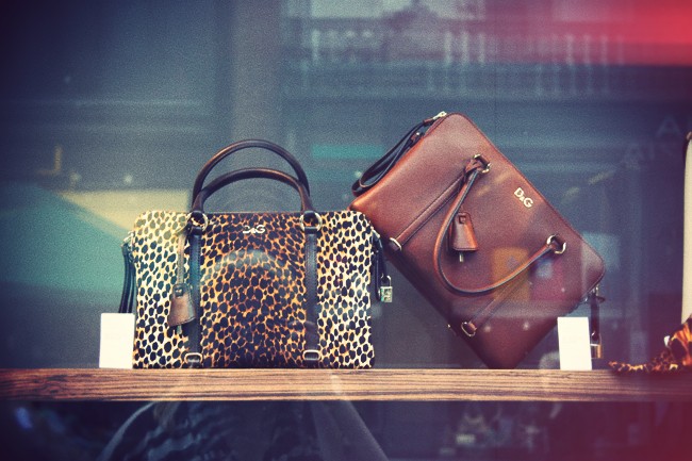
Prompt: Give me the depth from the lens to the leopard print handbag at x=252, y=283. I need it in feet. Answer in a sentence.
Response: The scene depth at the leopard print handbag at x=252, y=283 is 4.5 ft.

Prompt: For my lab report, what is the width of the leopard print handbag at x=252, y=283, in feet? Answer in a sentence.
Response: The leopard print handbag at x=252, y=283 measures 1.2 ft across.

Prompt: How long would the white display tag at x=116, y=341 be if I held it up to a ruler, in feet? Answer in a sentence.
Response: The longest side of the white display tag at x=116, y=341 is approximately 0.2 ft.

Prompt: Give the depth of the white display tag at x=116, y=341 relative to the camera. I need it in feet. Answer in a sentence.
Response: The white display tag at x=116, y=341 is at a depth of 4.6 ft.

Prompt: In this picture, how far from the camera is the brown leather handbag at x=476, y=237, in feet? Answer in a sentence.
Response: The picture puts the brown leather handbag at x=476, y=237 at a depth of 4.7 ft.

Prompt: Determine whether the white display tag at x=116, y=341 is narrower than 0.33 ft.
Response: Yes

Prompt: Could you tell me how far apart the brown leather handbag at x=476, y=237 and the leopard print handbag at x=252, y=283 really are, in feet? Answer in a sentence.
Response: The straight-line distance between the brown leather handbag at x=476, y=237 and the leopard print handbag at x=252, y=283 is 1.0 ft.

